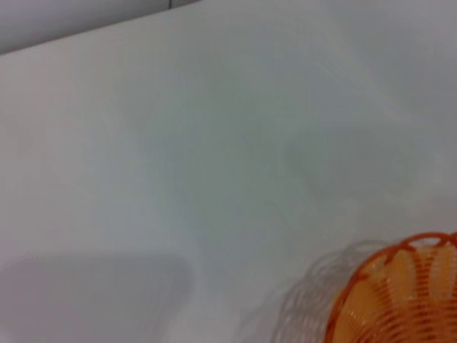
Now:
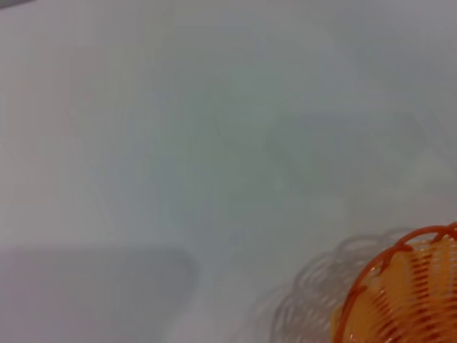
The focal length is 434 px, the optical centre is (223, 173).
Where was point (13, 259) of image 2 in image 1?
[104, 239]
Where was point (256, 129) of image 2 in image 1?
[299, 139]
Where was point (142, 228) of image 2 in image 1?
[204, 219]
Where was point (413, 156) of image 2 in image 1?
[436, 167]
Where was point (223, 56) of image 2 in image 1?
[271, 75]
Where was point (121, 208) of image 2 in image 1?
[187, 202]
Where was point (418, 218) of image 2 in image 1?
[439, 220]
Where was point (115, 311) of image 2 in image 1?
[184, 285]
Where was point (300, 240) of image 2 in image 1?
[336, 235]
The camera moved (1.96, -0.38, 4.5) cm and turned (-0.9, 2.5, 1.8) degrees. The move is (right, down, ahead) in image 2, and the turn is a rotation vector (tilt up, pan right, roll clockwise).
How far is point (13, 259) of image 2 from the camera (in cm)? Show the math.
In image 1: (104, 239)
Lens distortion: small
Corrected for the turn = (104, 239) rotated by (0.9, -2.5, -1.8) degrees = (86, 237)
Parallax in x = 86 - 13 = 73 px
Pixels from centre = 86 - 223 = -137 px
Depth = (focal length · move right - pixels from centre · move ahead) / parallax = (434 · 1.96 - (-137) · 4.5) / 73 = (850.64 - (-616.5)) / 73 = 1467.14 / 73 = 20.1 cm
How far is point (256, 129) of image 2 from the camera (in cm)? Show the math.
In image 1: (299, 139)
Lens distortion: small
Corrected for the turn = (299, 139) rotated by (0.9, -2.5, -1.8) degrees = (279, 130)
Parallax in x = 279 - 256 = 23 px
Pixels from centre = 279 - 223 = 56 px
Depth = (focal length · move right - pixels from centre · move ahead) / parallax = (434 · 1.96 - 56 · 4.5) / 23 = (850.64 - 252) / 23 = 598.64 / 23 = 26.0 cm
